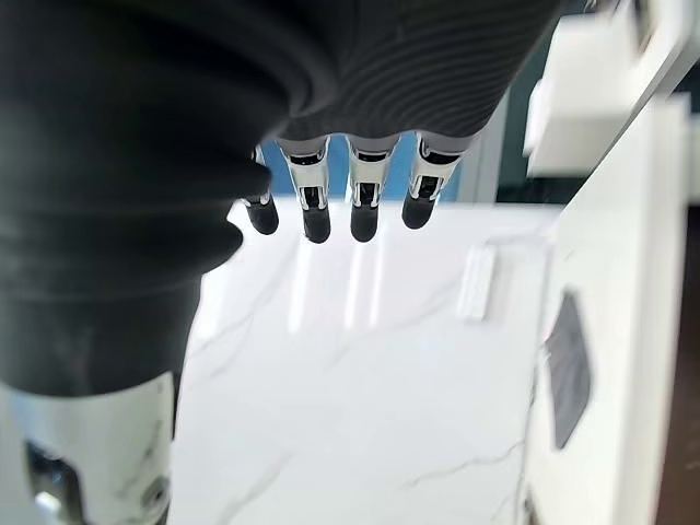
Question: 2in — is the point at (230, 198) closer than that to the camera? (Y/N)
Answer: N

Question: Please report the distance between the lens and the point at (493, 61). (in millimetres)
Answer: 66mm

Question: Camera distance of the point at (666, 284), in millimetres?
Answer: 414mm

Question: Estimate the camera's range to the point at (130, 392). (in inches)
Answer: 2.4in

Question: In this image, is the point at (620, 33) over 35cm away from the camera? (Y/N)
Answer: Y

